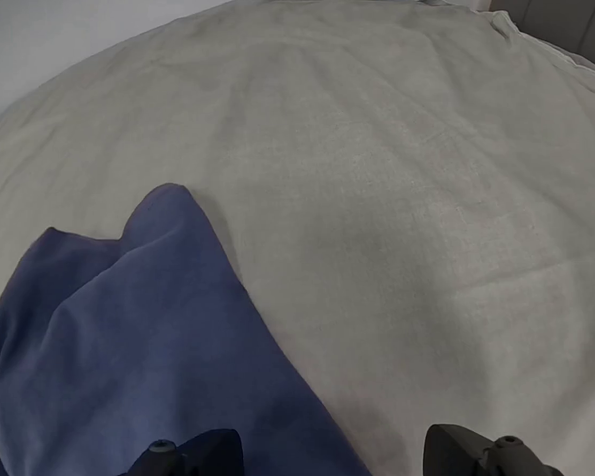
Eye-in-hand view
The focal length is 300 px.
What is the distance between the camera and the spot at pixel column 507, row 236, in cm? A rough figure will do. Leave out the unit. 14
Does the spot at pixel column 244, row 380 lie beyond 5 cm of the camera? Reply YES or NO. YES
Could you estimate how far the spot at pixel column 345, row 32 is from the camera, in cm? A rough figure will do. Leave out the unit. 32
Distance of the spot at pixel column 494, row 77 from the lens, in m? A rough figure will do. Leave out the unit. 0.24
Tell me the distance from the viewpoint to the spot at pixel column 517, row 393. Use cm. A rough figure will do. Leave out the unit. 9
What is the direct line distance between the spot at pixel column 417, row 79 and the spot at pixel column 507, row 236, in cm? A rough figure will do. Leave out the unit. 17
